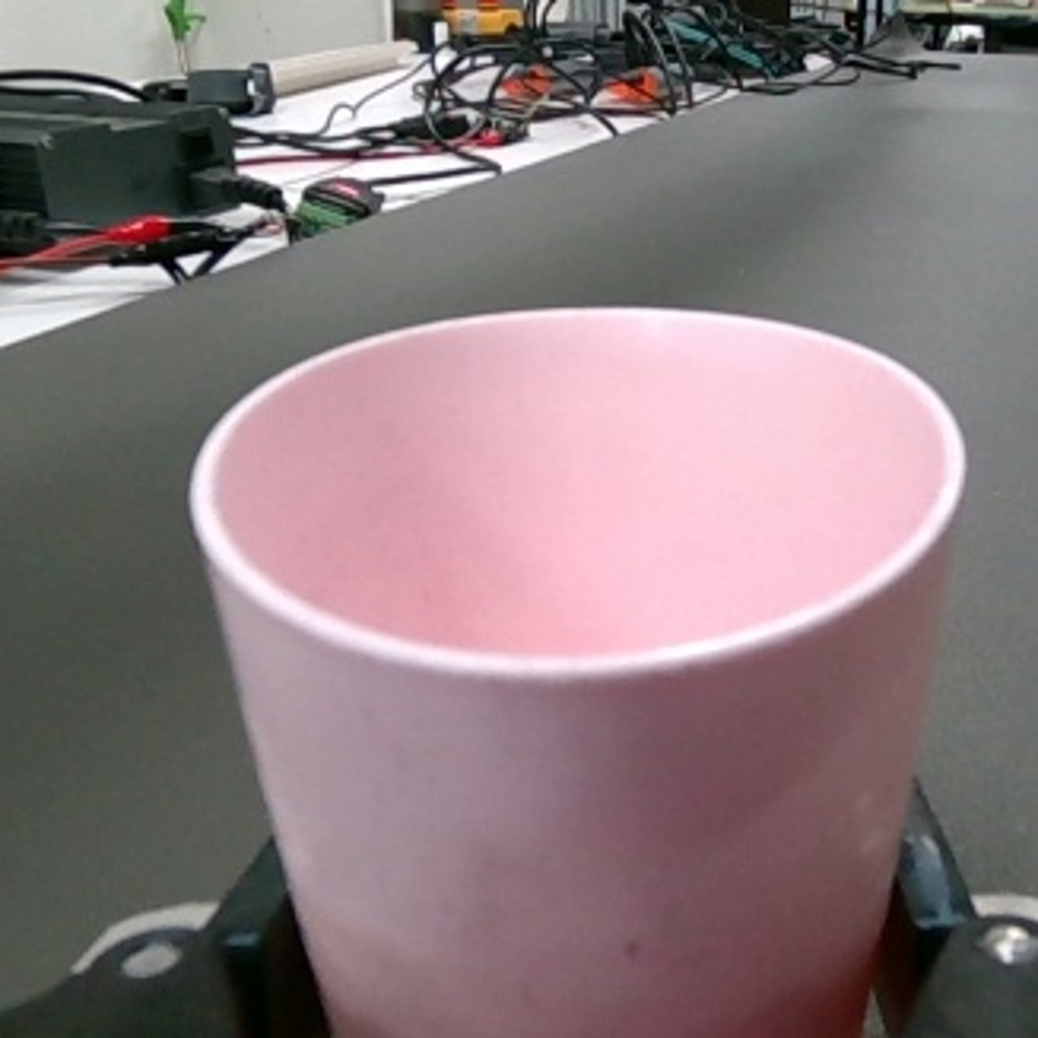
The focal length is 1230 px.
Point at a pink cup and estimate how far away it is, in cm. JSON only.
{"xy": [579, 582], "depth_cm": 14.9}
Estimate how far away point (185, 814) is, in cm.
18.8
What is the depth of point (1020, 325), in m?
0.441
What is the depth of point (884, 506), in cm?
12.3
